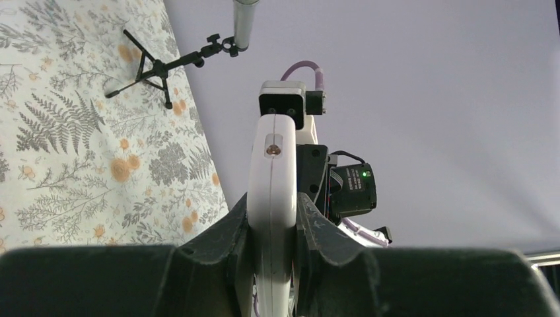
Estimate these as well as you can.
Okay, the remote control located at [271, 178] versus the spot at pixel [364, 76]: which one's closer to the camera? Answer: the remote control located at [271, 178]
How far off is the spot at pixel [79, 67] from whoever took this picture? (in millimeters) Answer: 484 millimeters
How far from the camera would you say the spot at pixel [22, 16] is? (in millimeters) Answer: 411 millimeters
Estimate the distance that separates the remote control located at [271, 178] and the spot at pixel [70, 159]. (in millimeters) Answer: 460 millimeters
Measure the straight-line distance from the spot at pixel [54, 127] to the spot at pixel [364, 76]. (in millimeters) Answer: 697 millimeters
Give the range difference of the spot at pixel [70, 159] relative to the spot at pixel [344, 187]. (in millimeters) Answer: 107 millimeters
